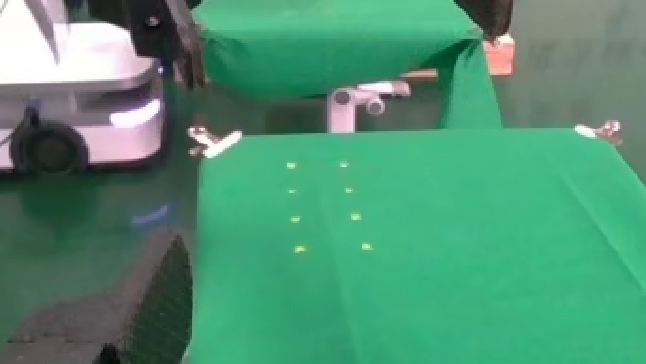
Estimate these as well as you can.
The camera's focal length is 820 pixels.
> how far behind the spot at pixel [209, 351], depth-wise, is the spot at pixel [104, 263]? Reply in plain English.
From the camera, the spot at pixel [104, 263] is more distant than the spot at pixel [209, 351] by 88 centimeters.
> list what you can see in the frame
Green cloth-covered surfaces, small marks in two columns, two metal clips, a white wheeled machine on the left and a dark textured object at lower left.
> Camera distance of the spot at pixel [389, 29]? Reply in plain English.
From the lens, the spot at pixel [389, 29] is about 140 centimeters away.
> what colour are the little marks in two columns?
Pale yellow
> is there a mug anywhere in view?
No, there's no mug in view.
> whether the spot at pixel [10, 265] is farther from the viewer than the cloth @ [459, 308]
yes
